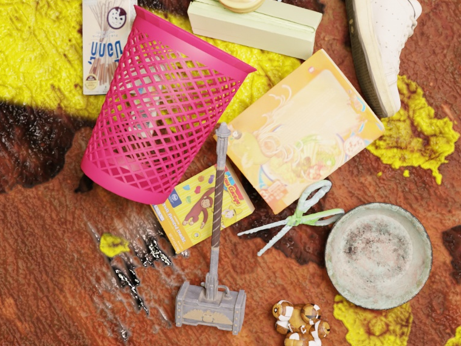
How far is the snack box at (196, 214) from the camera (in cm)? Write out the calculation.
Edge pixels: (162, 228), (241, 184)
True span across the view ≈ 13.6 cm
Span in pixels = √((241 − 162)² + (228 − 184)²) = 90 px
Focal length ≈ 560 px
Depth = focal length × true span ÷ span in pixels = 560 × 13.6 ÷ 90 = 84.6 cm
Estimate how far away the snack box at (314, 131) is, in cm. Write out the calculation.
Edge pixels: (245, 177), (356, 89)
True span across the view ≈ 20.2 cm
Span in pixels = √((356 − 245)² + (177 − 89)²) = 142 px
Depth = focal length × true span ÷ span in pixels = 560 × 20.2 ÷ 142 = 79.7 cm
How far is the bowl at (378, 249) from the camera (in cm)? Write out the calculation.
Edge pixels: (324, 256), (432, 256)
True span across the view ≈ 16.0 cm
Span in pixels = 432 − 324 = 108 px
Depth = focal length × true span ÷ span in pixels = 560 × 16.0 ÷ 108 = 83.0 cm
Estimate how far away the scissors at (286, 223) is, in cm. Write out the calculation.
Edge pixels: (238, 233), (327, 192)
True span across the view ≈ 14.0 cm
Span in pixels = √((327 − 238)² + (233 − 192)²) = 98 px
Depth = focal length × true span ÷ span in pixels = 560 × 14.0 ÷ 98 = 80.0 cm
